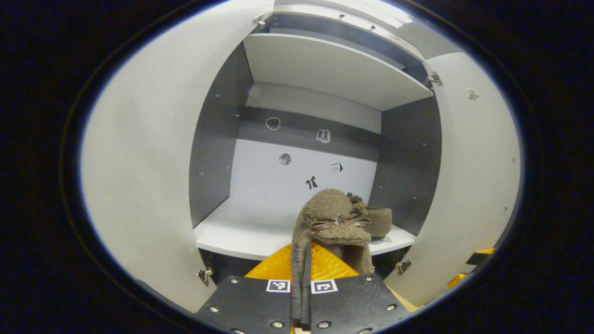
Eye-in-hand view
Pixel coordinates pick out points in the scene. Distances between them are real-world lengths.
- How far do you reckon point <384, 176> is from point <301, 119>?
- About 34.5 cm
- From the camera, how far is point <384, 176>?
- About 43.6 cm
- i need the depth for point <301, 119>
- About 41.7 cm
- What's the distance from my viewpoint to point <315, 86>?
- About 40.0 cm
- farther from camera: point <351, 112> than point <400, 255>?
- Yes
